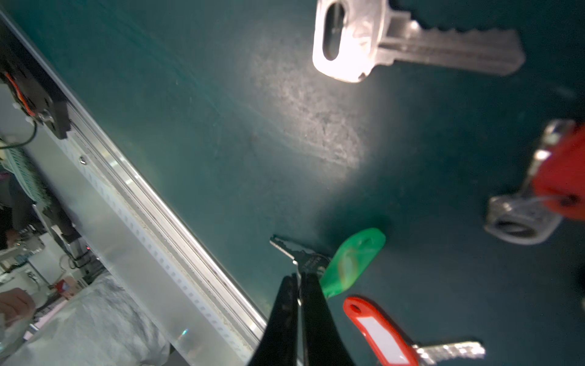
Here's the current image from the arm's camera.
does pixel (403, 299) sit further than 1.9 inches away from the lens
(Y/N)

Y

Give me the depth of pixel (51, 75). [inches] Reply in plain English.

7.2 inches or so.

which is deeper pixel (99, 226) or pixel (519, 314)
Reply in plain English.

Pixel (99, 226) is more distant.

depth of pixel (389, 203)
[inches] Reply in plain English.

Roughly 3.3 inches from the viewpoint.

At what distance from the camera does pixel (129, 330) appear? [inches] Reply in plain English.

It's about 24.7 inches away.

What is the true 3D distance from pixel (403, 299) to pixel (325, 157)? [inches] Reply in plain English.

About 3.0 inches, straight-line.

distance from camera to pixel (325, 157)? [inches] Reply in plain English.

Depth: 3.5 inches.

